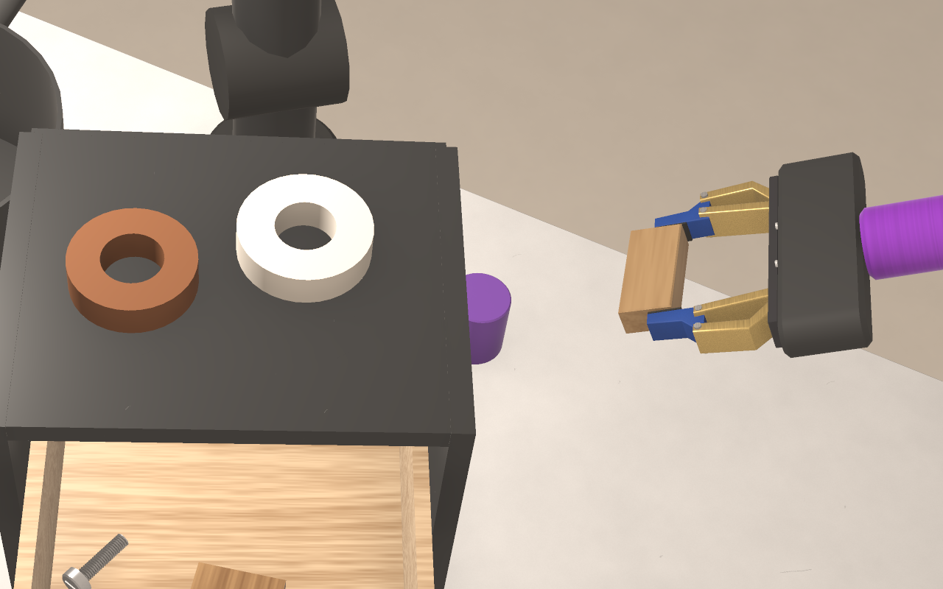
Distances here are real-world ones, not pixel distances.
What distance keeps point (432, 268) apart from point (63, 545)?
24.0 centimetres

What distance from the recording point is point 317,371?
0.88m

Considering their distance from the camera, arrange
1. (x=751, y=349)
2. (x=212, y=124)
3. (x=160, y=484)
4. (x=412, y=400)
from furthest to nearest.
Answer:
(x=212, y=124), (x=751, y=349), (x=160, y=484), (x=412, y=400)

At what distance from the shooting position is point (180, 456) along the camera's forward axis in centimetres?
95.4

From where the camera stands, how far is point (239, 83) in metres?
1.09

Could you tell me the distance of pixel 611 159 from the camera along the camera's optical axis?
2.23 m

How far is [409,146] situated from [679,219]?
0.741 ft

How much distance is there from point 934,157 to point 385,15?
74.6cm

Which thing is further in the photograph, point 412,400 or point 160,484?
point 160,484

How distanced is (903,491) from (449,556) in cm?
34.1

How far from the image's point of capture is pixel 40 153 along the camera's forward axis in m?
0.94

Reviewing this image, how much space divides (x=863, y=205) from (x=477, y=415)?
0.911ft

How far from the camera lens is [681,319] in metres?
1.05

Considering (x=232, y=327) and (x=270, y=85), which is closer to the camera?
(x=232, y=327)

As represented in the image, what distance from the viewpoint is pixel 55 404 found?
0.85m

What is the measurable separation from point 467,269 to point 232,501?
321mm

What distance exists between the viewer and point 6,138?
4.013 ft

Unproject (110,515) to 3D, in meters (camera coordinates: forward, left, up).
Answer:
(0.928, 0.191, -0.117)

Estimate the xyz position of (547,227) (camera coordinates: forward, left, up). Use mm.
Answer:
(1239, -53, 48)

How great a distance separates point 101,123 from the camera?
1.25 meters

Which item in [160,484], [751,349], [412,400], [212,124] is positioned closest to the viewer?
[412,400]

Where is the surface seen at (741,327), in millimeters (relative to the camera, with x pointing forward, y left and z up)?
(1031, -159, -19)

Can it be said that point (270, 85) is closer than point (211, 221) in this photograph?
No
